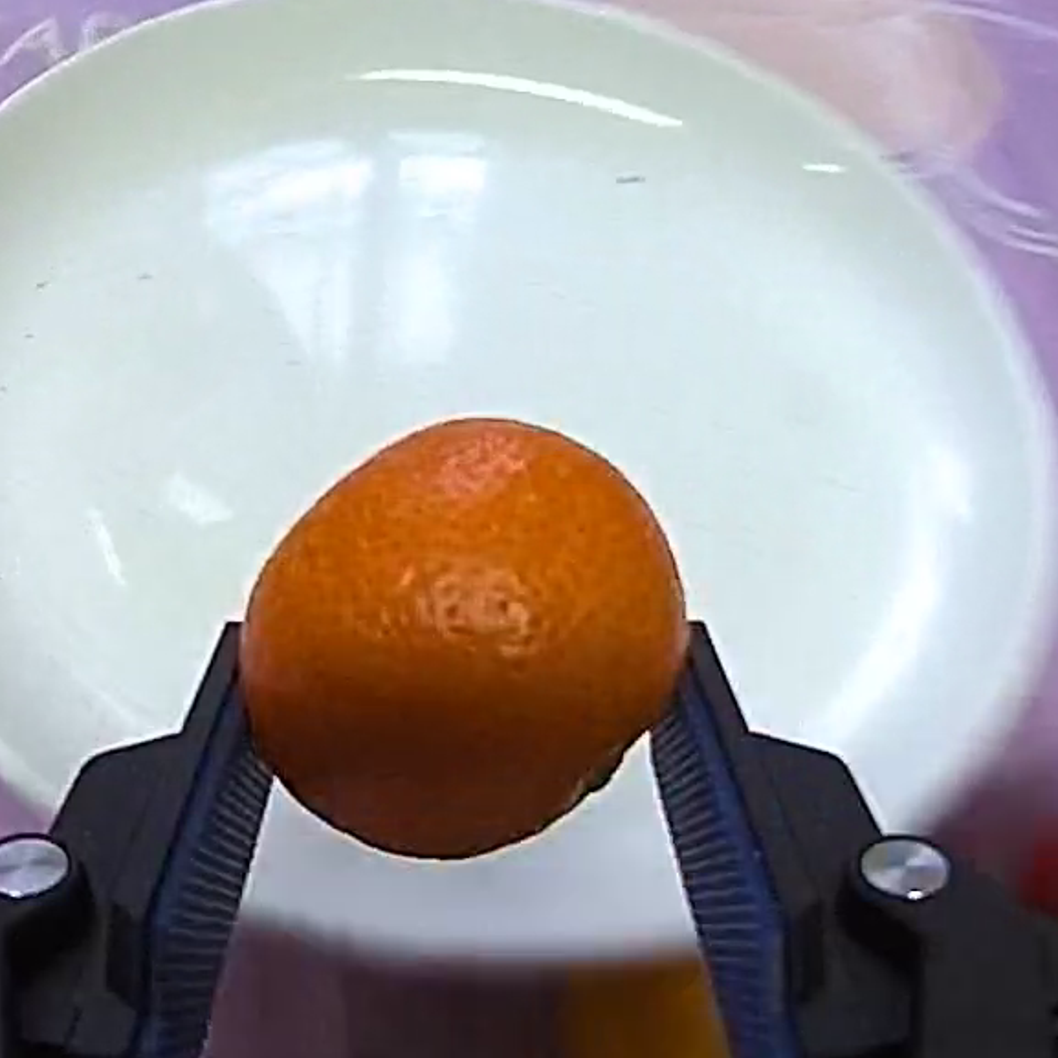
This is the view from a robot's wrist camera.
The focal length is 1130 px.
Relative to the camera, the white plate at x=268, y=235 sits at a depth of 0.274 m.
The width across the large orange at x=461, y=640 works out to 0.043 m.
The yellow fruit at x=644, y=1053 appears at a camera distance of 0.147 m.
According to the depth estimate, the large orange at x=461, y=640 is 0.094 m from the camera.
